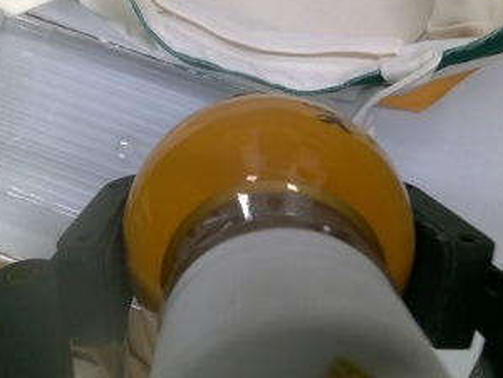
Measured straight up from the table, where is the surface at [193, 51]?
8.9 cm.
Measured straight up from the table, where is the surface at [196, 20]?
5.3 cm.
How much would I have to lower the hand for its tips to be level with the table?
17.8 cm.
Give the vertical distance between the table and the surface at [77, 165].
0.0 cm.
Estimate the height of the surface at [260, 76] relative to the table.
9.7 cm.
